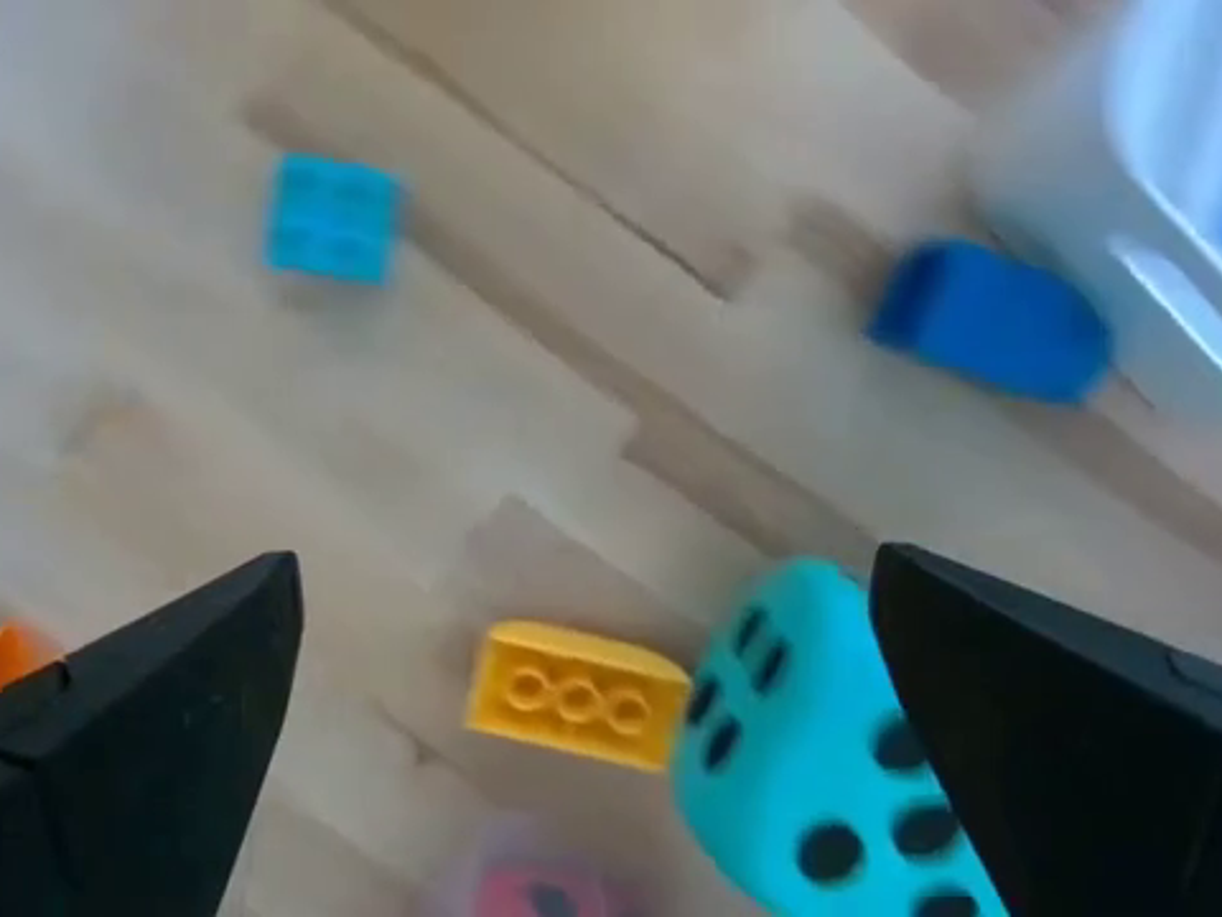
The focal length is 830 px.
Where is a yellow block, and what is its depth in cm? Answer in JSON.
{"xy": [579, 689], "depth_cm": 26.1}
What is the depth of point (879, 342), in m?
0.254
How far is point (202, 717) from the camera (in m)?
0.079
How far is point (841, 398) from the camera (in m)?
0.262
